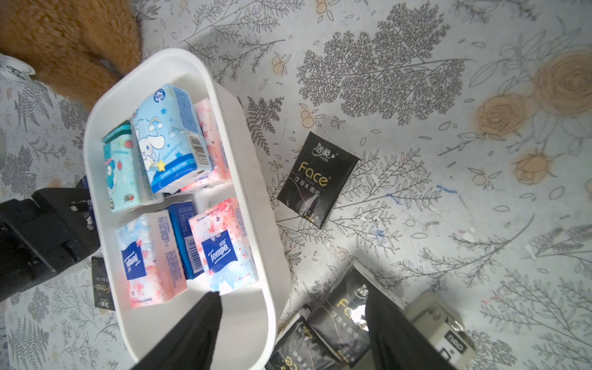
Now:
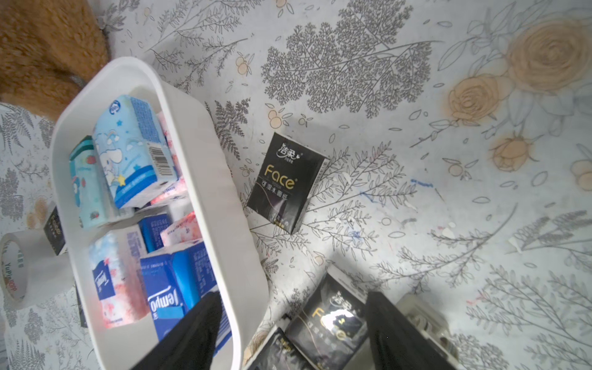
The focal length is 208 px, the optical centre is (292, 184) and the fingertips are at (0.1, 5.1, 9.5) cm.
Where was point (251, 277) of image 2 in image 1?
[278, 266]
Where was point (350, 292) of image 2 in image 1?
[375, 286]
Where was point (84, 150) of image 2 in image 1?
[122, 134]
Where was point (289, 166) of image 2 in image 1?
[323, 165]
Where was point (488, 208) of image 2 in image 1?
[508, 216]
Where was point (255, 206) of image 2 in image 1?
[286, 200]
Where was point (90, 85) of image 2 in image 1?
[135, 72]
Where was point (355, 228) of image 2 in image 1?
[379, 227]
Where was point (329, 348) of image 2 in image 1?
[351, 337]
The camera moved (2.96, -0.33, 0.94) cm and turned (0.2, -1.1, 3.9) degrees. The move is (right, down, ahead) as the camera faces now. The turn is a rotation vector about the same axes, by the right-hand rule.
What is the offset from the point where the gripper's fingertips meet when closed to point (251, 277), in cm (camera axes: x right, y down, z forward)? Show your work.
Same point in image 1: (278, 266)
Lens distortion: small
Corrected for the turn = (278, 266) rotated by (-0.2, 1.1, -3.9) degrees = (288, 267)
Parallax in x = 288 − 251 = 37 px
Pixels from centre = 288 − 292 = -4 px
Depth = (focal length × move right − pixels from centre × move ahead) ÷ parallax = (208 × 2.96 − (-4) × 0.94) ÷ 37 = (615.68 − (-3.76)) ÷ 37 = 619.44 ÷ 37 = 16.7 cm
Right of the camera ≈ -3.4 cm
Down from the camera ≈ 6.9 cm
From the fingertips = (right, down, depth) − fingertips = (-3.4, 6.9, 16.7) − (0.1, 5.1, 9.5) = (-3.5, 1.8, 7.2) cm
Between the fingers? no
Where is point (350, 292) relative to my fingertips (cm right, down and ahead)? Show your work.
Same point in image 1: (375, 286)
Lens distortion: small
Corrected for the turn = (375, 286) rotated by (-0.2, 1.1, -3.9) degrees = (387, 282)
Parallax in x = 387 − 350 = 37 px
Pixels from centre = 387 − 292 = 95 px
Depth = (focal length × move right − pixels from centre × move ahead) ÷ parallax = (208 × 2.96 − 95 × 0.94) ÷ 37 = (615.68 − 89.3) ÷ 37 = 526.38 ÷ 37 = 14.2 cm
Right of the camera ≈ 4.0 cm
Down from the camera ≈ 6.9 cm
From the fingertips = (right, down, depth) − fingertips = (4.0, 6.9, 14.2) − (0.1, 5.1, 9.5) = (3.9, 1.8, 4.7) cm
Between the fingers? no
